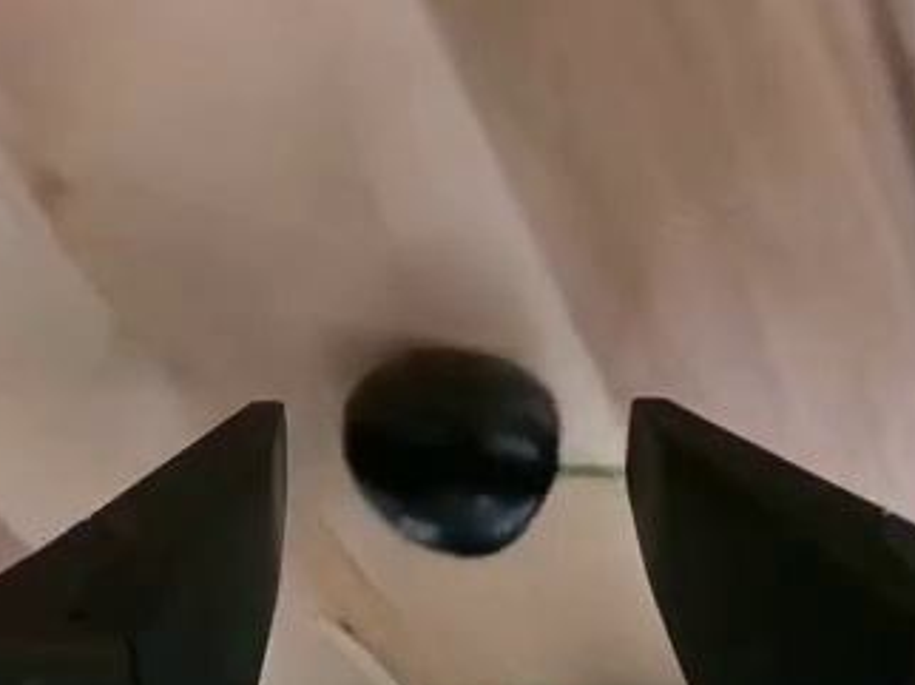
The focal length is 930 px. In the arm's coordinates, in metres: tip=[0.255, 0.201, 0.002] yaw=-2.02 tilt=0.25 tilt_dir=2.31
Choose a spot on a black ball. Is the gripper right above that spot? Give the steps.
Black ball: at (450, 410)
Spot straight below the gripper: (469, 434)
Offset right in the picture ≈ -0.003 m
Offset up in the picture ≈ 0.001 m
Picture right, in the arm's axes = (cos(yaw), sin(yaw)) = (cos(-2.02), sin(-2.02)) = (-0.434, -0.901)
Picture up, in the arm's axes = (-sin(yaw), cos(yaw)) = (0.901, -0.434)
Move = offset right · picture right + offset up · picture up = -0.003 · (-0.434, -0.901) + 0.001 · (0.901, -0.434) = (0.002, 0.002) m
New position = tip + move = (0.255, 0.201) + (0.002, 0.002) = (0.257, 0.203) m
Distance to move = √(0.002² + 0.002²) = 0.003 m
Lined up (within 0.02 m)? 0.003 < 0.02, so yes
